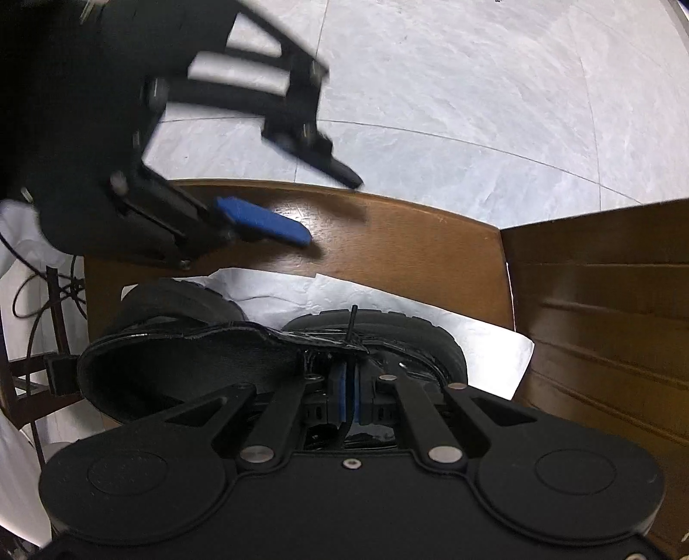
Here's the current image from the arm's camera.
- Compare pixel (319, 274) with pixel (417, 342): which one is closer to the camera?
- pixel (417, 342)
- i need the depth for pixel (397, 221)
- 0.242 m
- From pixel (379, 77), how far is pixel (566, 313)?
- 0.653 m
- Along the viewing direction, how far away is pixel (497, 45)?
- 0.615 m
